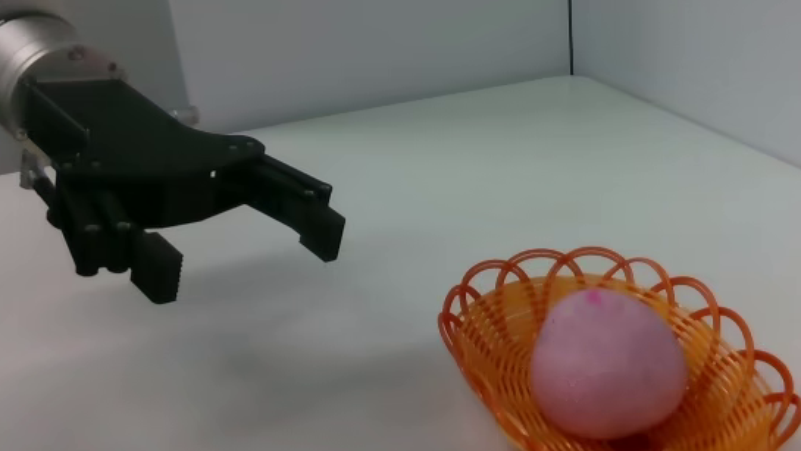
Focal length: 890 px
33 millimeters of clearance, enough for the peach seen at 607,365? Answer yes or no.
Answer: No.
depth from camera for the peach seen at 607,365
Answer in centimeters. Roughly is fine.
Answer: Its depth is about 37 centimeters.
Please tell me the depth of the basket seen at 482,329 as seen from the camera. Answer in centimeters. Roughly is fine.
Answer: 44 centimeters from the camera.
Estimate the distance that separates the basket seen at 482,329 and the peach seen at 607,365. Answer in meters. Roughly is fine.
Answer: Approximately 0.09 meters.
